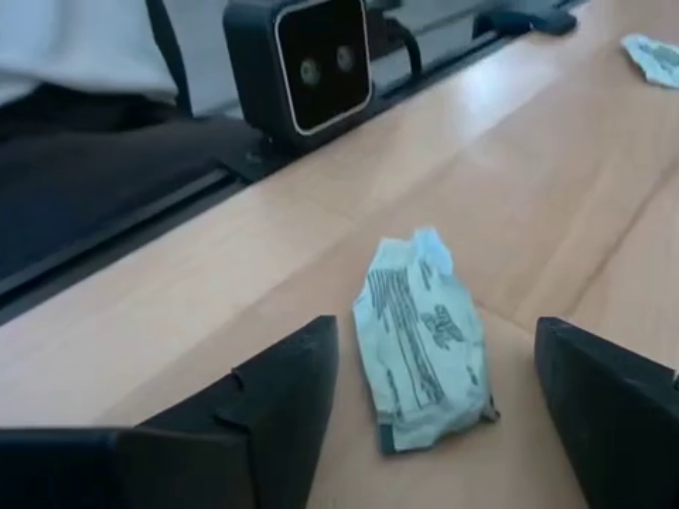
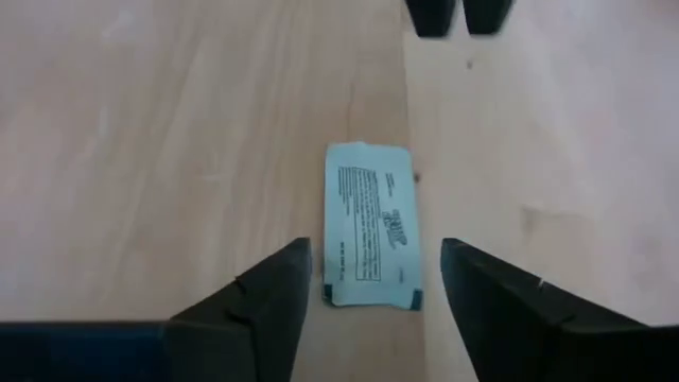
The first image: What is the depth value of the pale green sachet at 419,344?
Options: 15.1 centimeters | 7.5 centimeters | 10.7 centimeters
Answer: 10.7 centimeters
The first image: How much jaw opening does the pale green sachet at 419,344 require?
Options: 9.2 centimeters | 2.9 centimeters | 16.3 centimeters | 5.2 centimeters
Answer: 2.9 centimeters
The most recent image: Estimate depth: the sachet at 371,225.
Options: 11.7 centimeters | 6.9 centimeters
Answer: 11.7 centimeters
